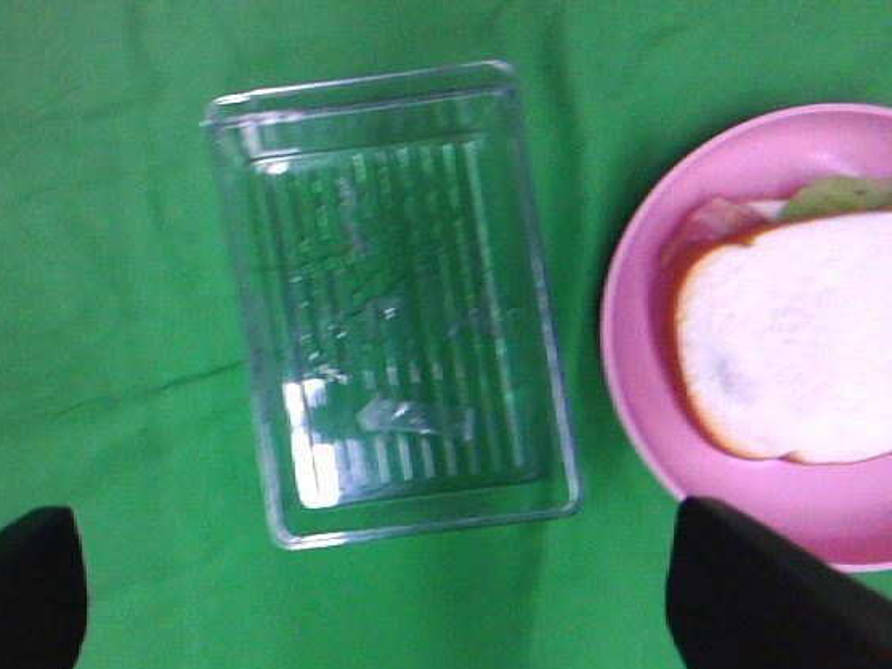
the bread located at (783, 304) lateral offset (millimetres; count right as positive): 183
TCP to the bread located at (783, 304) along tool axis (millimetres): 231
